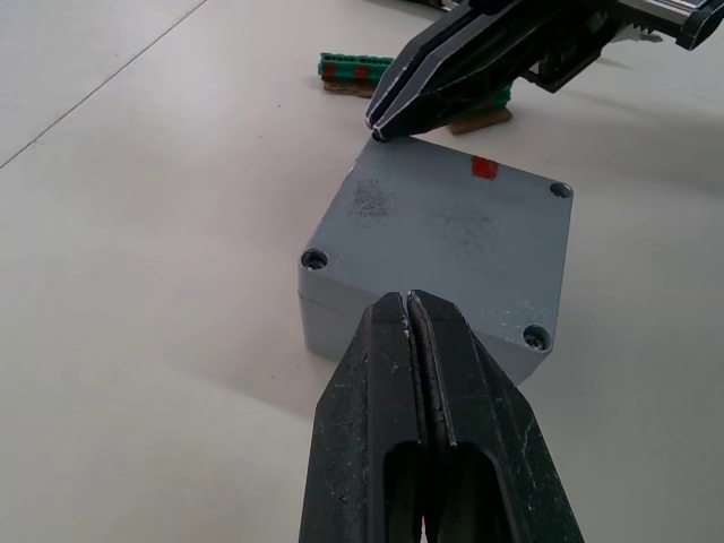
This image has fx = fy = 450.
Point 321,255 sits 12 cm from the camera.
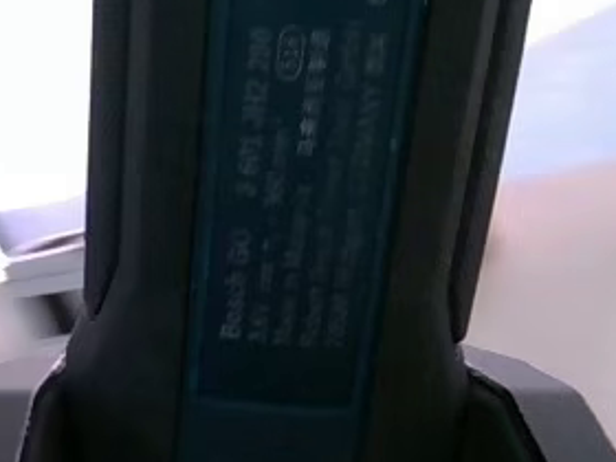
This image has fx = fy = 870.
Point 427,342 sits 7 cm from the camera.
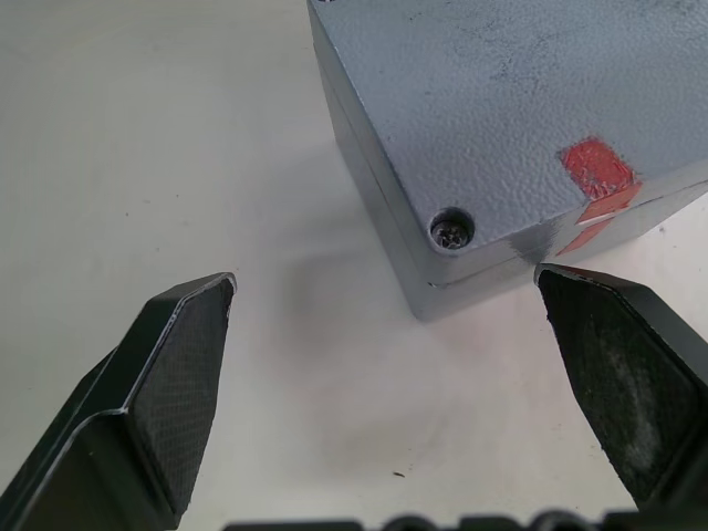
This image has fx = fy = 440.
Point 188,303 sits 8 cm from the camera.
